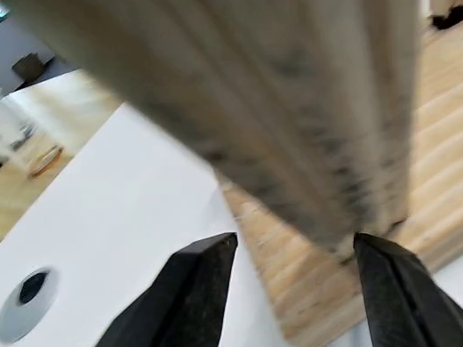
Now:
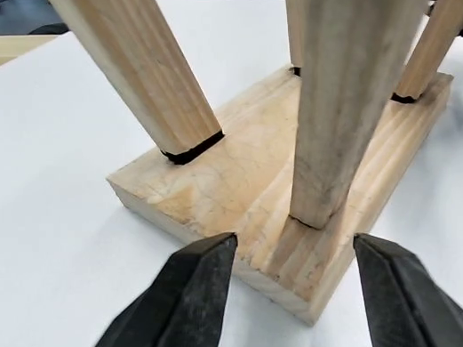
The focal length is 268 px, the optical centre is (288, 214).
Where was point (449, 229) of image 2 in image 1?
out of view
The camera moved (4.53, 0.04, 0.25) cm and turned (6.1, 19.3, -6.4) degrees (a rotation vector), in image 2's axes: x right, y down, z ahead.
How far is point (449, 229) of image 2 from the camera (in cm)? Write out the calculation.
Same point in image 1: out of view, so can't triangulate
Estimated depth ≈ 15.9 cm
